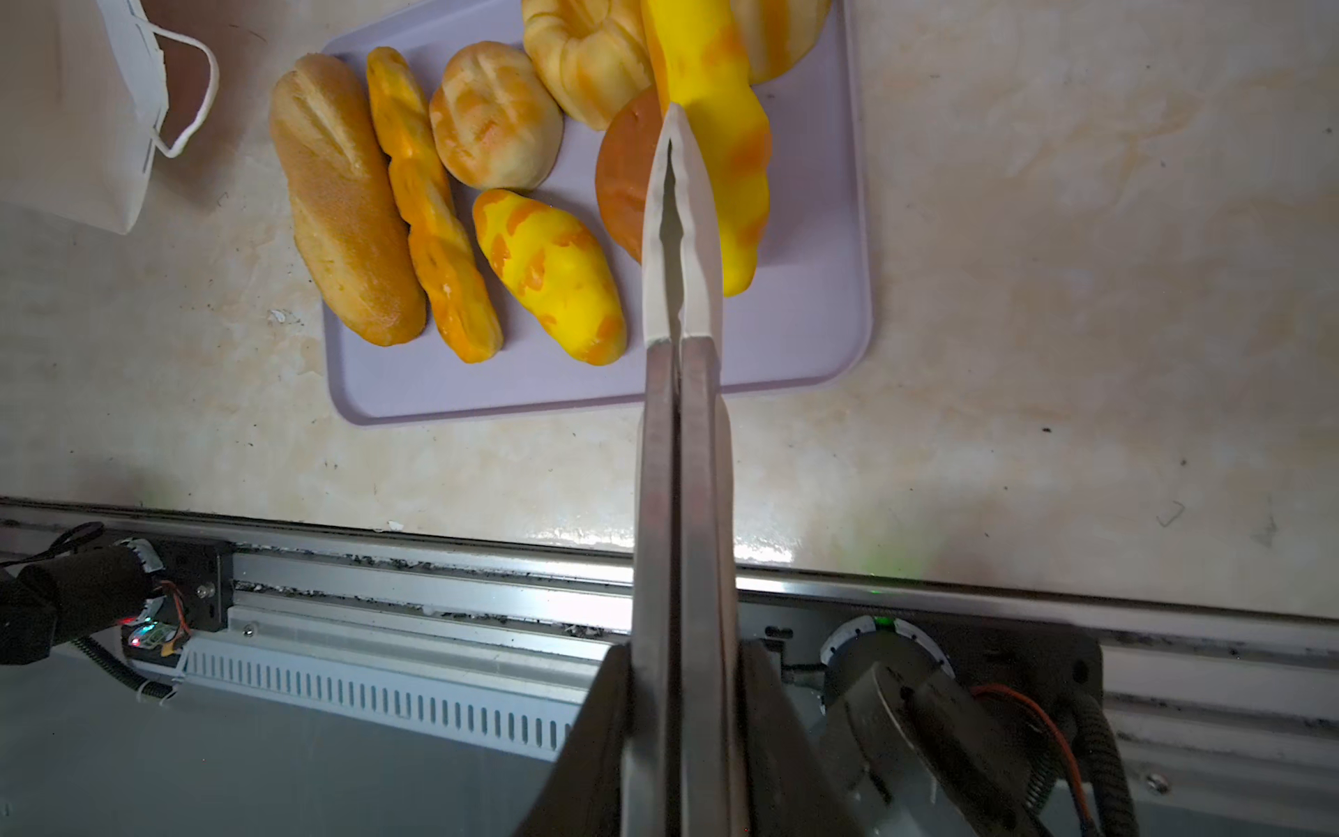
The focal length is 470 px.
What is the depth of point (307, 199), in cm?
29.1
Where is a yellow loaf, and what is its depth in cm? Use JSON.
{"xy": [439, 242], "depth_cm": 28.8}
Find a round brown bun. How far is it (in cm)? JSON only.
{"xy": [634, 129], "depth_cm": 24.1}
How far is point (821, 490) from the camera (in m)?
0.269
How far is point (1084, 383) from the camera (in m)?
0.235
